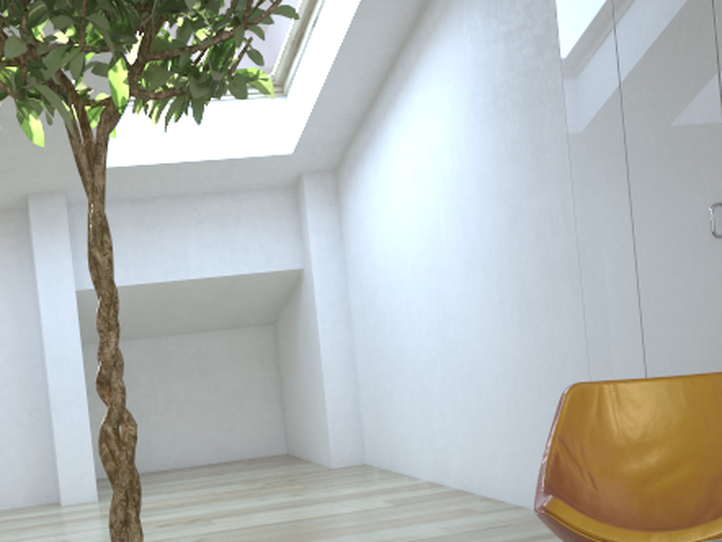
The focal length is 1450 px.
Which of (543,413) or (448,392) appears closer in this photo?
(543,413)

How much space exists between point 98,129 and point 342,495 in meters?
5.37

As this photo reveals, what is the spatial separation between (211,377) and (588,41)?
173 inches

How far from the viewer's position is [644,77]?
5113 millimetres

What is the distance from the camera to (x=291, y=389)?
29.7 ft

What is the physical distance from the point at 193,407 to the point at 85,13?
24.3 ft

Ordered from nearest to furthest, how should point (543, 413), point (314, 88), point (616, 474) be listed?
point (616, 474), point (543, 413), point (314, 88)

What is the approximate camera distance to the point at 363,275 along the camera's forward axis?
26.7ft

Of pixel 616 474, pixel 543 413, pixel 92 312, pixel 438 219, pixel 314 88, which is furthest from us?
pixel 92 312

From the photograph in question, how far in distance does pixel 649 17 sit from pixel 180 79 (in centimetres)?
327

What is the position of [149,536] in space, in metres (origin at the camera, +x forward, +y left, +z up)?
(6.56, 0.97, -1.22)

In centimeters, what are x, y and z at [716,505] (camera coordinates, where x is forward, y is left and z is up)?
(390, -96, -63)

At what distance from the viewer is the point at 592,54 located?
5462 mm

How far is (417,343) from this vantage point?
24.4 feet

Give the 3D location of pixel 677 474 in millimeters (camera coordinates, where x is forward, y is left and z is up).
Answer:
(4027, -878, -566)

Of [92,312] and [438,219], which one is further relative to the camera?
[92,312]

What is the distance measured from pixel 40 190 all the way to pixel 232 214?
1.14m

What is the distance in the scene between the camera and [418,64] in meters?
7.09

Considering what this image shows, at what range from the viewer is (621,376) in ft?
17.9

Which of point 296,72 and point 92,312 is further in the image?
point 92,312

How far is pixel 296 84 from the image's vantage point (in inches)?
311

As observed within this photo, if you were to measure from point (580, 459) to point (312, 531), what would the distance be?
2.46 m

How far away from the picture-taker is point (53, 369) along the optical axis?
7881 mm
